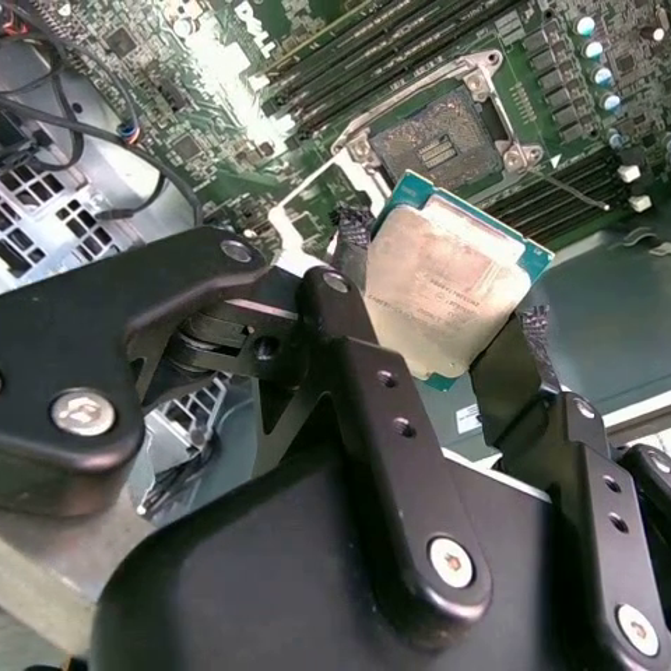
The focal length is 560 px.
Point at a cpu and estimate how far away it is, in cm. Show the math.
Pixel: (448, 287)
Endpoints: (368, 246), (502, 325)
Apparent size = √((502 - 368)² + (325 - 246)²) = 156 px
Actual size ≈ 4.1 cm
Depth = focal length · actual size / apparent size = 560 · 4.1 / 156 = 14.7 cm
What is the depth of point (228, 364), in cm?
10.8
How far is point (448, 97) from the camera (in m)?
0.290
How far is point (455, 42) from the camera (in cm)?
27.5
